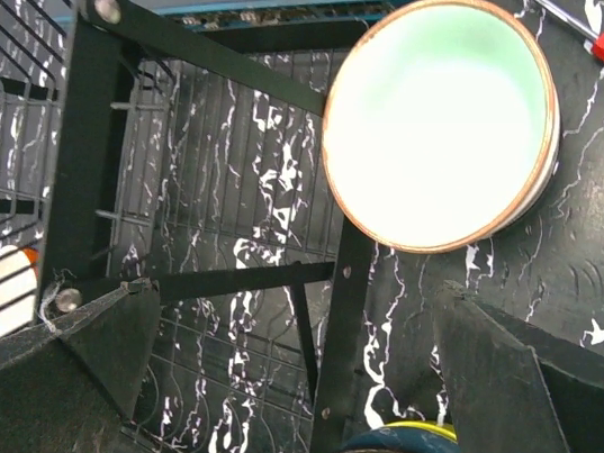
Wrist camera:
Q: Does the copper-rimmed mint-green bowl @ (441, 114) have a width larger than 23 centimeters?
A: Nope.
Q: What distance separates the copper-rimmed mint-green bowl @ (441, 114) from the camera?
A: 23.5 centimeters.
